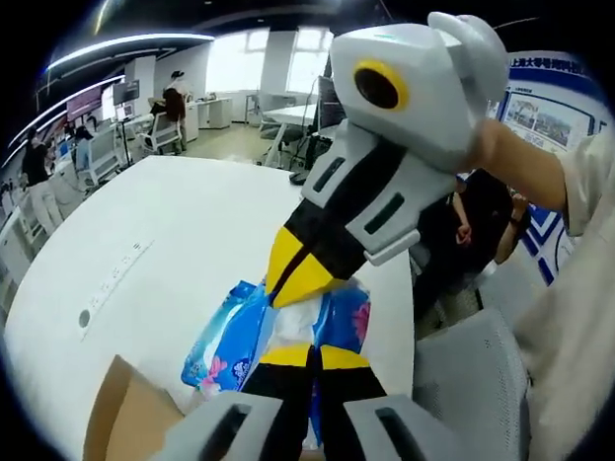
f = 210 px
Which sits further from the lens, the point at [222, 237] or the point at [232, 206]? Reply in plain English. Of the point at [232, 206] and the point at [222, 237], the camera is farther from the point at [232, 206].
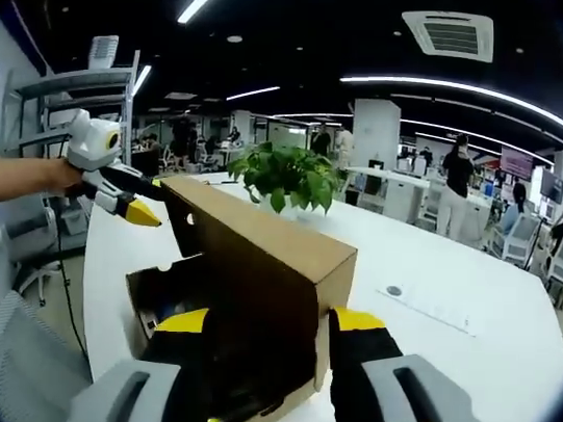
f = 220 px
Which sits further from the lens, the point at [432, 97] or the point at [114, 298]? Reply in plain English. Of the point at [114, 298] and the point at [432, 97], the camera is farther from the point at [432, 97].
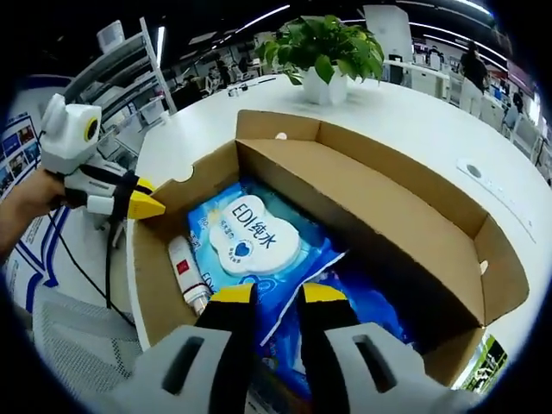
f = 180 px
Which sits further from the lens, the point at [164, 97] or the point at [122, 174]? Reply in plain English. Of the point at [122, 174] and the point at [164, 97], the camera is farther from the point at [164, 97].
